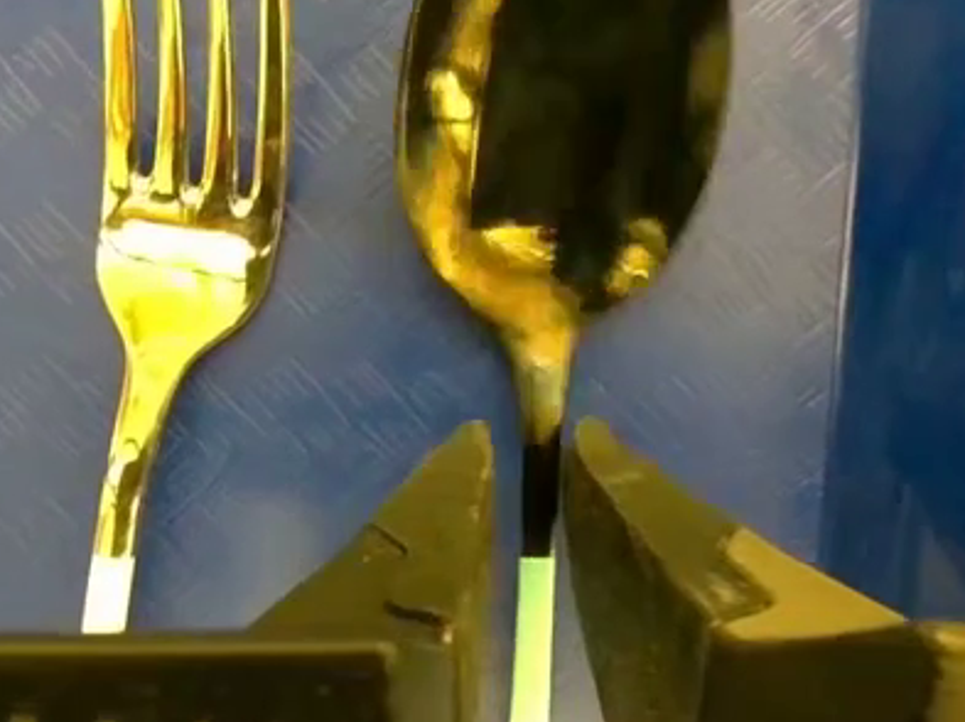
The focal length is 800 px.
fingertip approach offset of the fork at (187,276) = 17 millimeters
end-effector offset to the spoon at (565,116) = 3 millimeters right, 45 millimeters up, 18 millimeters forward
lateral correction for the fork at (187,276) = left
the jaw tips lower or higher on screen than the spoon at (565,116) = lower
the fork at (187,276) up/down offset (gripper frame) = 22 millimeters up
